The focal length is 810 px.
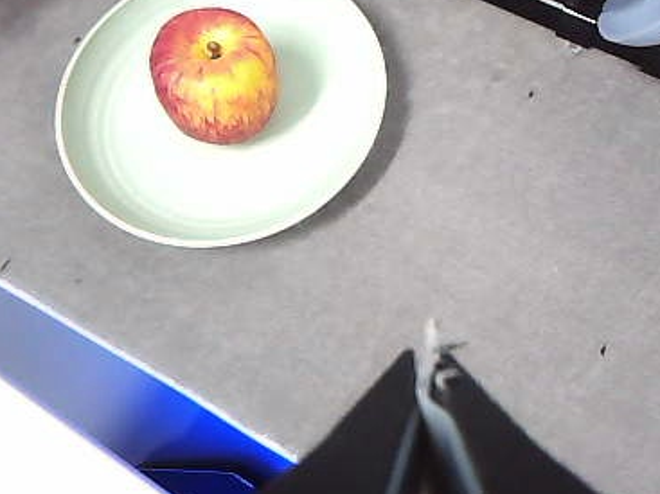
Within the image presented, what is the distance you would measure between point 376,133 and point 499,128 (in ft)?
0.247

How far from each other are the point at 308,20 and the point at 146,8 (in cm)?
10.3

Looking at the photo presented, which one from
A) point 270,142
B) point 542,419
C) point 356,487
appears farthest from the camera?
point 270,142

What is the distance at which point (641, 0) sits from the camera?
46.8cm

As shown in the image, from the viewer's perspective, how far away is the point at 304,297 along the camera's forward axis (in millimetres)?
468

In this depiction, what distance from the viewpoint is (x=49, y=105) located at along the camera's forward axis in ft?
1.774

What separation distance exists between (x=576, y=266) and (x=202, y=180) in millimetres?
226

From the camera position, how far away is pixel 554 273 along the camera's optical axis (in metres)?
0.446

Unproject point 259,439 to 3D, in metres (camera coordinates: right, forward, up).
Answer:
(-0.037, 0.447, -0.103)

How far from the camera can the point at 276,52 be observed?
0.524 meters

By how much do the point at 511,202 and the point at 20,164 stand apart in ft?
0.992

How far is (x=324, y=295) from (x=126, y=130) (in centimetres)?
16.4

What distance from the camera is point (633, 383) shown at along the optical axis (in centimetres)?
41.9

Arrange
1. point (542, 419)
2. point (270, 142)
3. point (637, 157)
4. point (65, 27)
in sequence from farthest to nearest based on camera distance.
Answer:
point (65, 27) > point (270, 142) > point (637, 157) > point (542, 419)

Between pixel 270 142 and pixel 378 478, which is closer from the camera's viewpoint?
pixel 378 478

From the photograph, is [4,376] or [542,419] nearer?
[542,419]

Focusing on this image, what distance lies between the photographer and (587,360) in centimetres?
42.7

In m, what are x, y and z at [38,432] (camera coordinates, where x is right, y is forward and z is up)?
(-0.154, 0.464, -0.099)

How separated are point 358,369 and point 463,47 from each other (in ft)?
0.706

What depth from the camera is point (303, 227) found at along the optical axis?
0.483 m

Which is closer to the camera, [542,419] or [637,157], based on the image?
[542,419]

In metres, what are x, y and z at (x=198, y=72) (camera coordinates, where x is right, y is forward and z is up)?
(-0.070, 0.448, 0.095)

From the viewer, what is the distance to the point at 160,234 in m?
0.473
